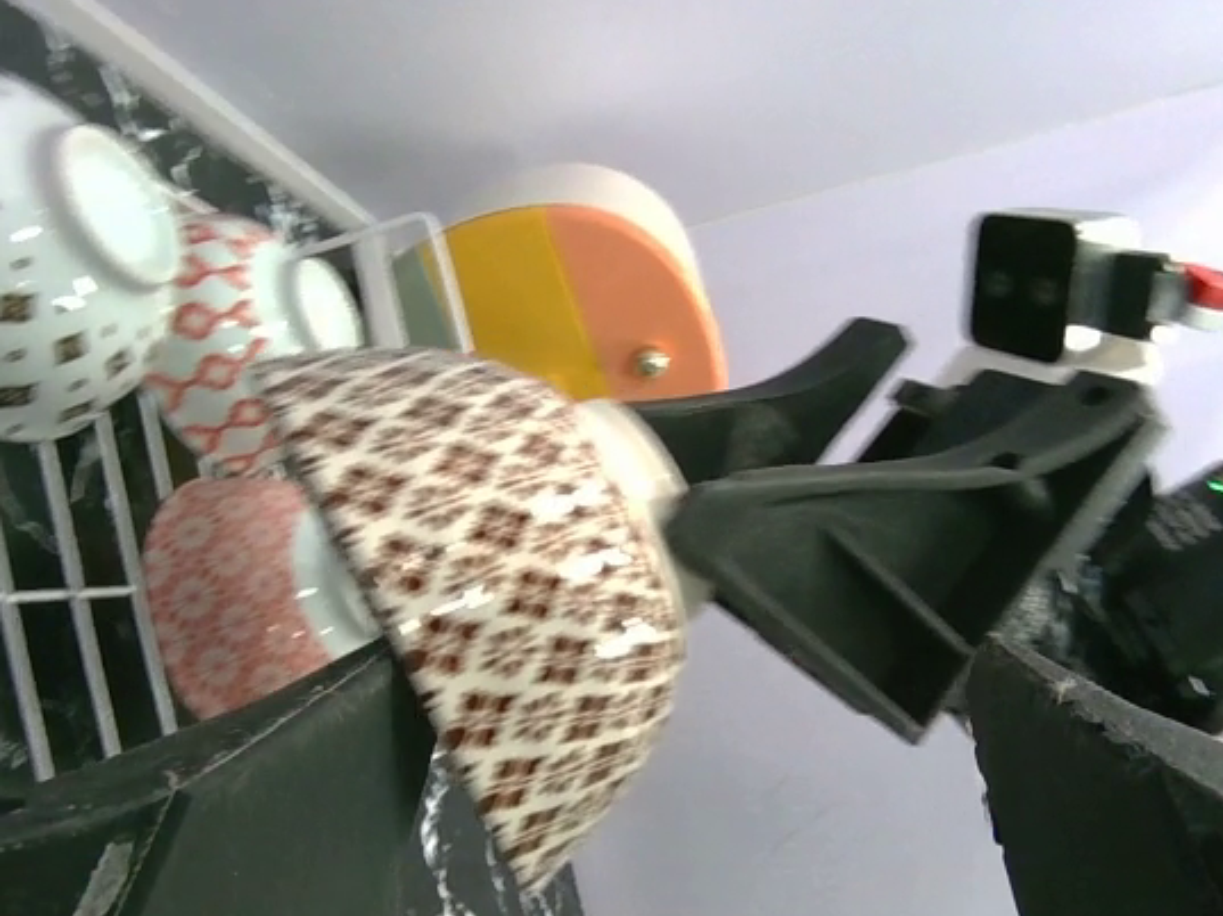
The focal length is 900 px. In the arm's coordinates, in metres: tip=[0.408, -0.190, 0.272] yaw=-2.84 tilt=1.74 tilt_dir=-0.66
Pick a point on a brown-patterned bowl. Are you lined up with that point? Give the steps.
Brown-patterned bowl: pixel (524, 591)
Going straight down, the gripper lands at: (635, 673)
Error right in the image ≈ -0.022 m
Error up in the image ≈ -0.012 m, ignoring height (the point only appears above the landing spot because of the viewpoint)
Image right, in the arm's axes = (cos(yaw), sin(yaw)) = (cos(-2.84), sin(-2.84)) = (-0.955, -0.297)
Image up, in the arm's axes = (-sin(yaw), cos(yaw)) = (0.297, -0.955)
Move = error right × image right + error up × image up = -0.022 × (-0.955, -0.297) + (-0.012) × (0.297, -0.955) = (0.017, 0.018) m
Target = tip + move = (0.408, -0.190) + (0.017, 0.018) = (0.425, -0.172) m
Length of the move = √(0.017² + 0.018²) = 0.025 m
Lined up (within 0.02 m)? 0.025 ≥ 0.02, so no
